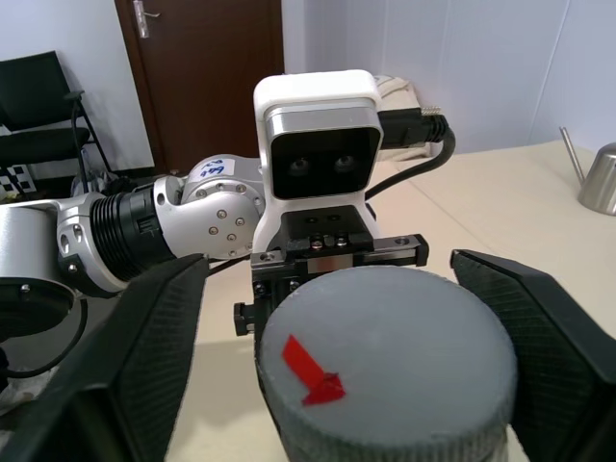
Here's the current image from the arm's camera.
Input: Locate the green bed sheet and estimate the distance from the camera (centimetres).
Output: not in frame
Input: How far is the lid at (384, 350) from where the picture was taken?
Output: around 7.0 centimeters
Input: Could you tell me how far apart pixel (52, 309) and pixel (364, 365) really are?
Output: around 22.1 centimeters
